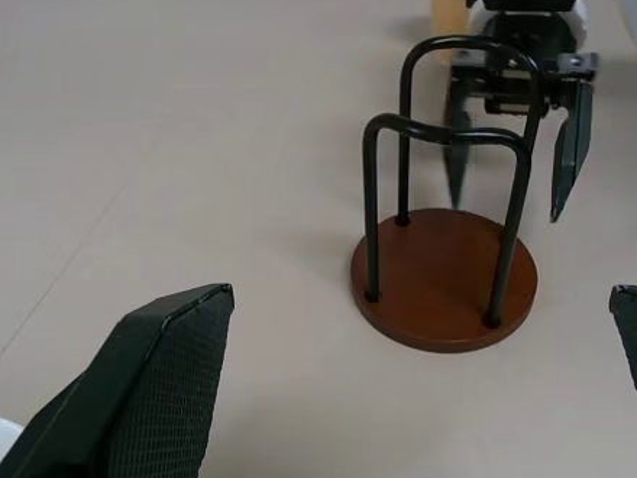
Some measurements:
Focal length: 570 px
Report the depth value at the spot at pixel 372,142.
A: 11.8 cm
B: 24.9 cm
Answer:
B
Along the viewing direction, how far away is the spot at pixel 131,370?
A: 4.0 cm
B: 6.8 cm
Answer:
B
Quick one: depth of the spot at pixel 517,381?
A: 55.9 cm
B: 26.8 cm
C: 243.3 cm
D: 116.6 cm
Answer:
B
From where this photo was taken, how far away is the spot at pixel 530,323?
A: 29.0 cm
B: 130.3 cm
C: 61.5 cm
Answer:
A
